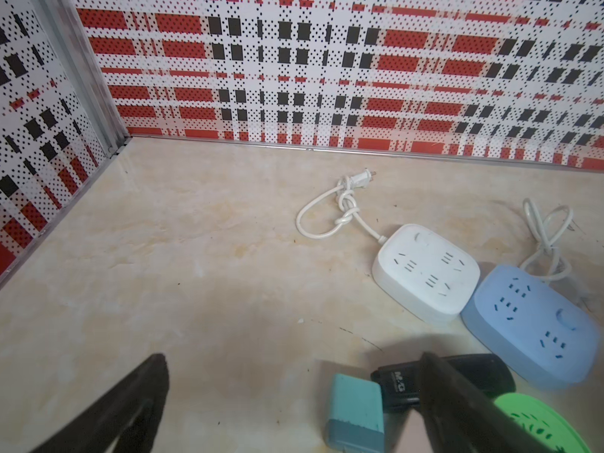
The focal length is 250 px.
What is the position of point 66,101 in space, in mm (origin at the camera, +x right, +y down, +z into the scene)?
(-387, -191, 398)

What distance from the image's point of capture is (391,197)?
1.361ft

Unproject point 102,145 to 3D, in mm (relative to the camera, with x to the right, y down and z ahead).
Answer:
(-385, -146, 471)

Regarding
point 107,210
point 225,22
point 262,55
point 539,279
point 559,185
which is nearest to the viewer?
point 539,279

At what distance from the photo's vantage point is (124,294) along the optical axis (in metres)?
0.27

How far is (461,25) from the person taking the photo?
407 millimetres

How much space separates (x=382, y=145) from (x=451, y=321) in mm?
379

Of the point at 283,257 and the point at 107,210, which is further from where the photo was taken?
the point at 107,210

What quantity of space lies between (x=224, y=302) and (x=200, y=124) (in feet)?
1.23

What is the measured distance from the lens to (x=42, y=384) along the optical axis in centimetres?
21.2

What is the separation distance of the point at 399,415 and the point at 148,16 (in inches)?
22.73

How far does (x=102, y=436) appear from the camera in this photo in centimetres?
6.3

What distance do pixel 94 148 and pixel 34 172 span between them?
12.8 centimetres

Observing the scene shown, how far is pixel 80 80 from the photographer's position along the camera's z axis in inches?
15.74

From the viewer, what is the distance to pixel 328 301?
28.7cm

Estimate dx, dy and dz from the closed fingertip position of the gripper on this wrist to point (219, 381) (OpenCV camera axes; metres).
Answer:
(-0.069, 0.080, 0.132)

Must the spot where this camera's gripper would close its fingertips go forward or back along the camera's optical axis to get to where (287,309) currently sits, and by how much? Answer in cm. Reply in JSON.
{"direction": "forward", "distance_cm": 18.1}

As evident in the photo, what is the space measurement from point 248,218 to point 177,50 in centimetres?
30.1

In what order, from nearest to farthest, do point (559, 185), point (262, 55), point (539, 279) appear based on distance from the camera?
point (539, 279)
point (262, 55)
point (559, 185)

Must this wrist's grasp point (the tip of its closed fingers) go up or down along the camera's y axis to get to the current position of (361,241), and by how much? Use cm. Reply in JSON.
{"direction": "up", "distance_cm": 3.1}

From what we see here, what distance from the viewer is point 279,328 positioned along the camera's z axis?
0.26 metres

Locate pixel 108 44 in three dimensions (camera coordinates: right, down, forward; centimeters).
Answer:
(-31.8, -27.9, 40.2)

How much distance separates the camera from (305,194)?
1.315 ft

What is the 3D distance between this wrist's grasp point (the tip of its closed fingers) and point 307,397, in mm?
159

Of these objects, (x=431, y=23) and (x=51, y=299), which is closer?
(x=51, y=299)

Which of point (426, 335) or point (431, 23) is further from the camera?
point (431, 23)

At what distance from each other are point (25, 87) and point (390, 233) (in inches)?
21.31
